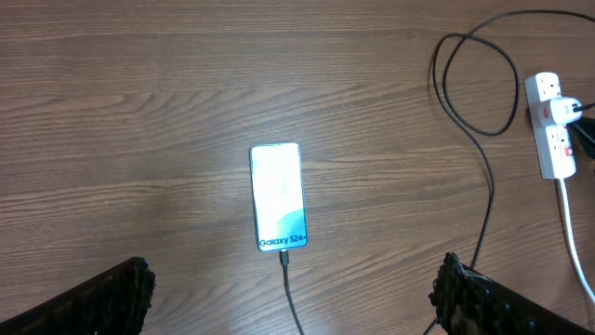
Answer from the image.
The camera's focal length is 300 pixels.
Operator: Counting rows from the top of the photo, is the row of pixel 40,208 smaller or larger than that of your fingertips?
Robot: Smaller.
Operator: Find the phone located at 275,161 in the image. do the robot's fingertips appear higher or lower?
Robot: Lower.
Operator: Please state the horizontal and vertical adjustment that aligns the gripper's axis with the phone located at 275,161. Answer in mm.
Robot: 34 millimetres to the left, 119 millimetres down.
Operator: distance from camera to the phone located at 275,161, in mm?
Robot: 456 millimetres.
